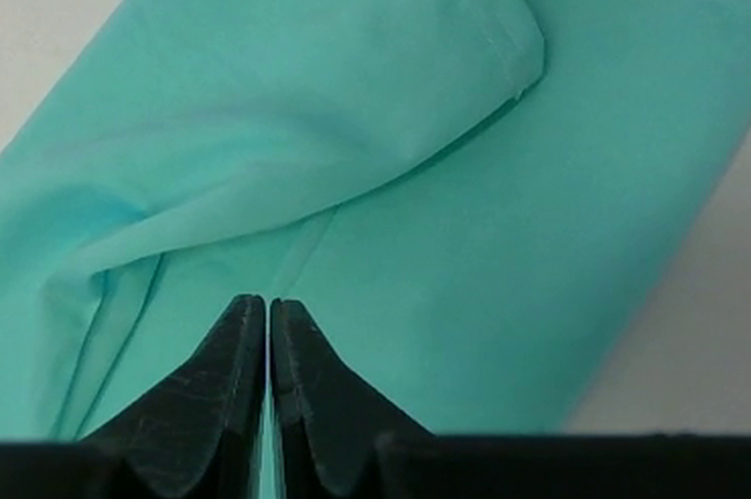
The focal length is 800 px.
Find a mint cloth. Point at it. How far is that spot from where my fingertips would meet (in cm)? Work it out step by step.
Where the fingertips would meet: pixel (252, 305), depth ≈ 14.9 cm
Mint cloth: pixel (427, 90), depth ≈ 26.3 cm
Ahead = object depth − fingertip depth = 26.3 − 14.9 = 11.4 cm
Right of the fingertips ≈ 5.5 cm
Down from the fingertips ≈ -5.6 cm
Straight-line distance = √(ahead² + right² + down²) = √(11.4² + 5.5² + (-5.6)²) = 13.8 cm
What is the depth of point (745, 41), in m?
0.232
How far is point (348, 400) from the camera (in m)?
0.092
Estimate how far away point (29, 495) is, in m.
0.034
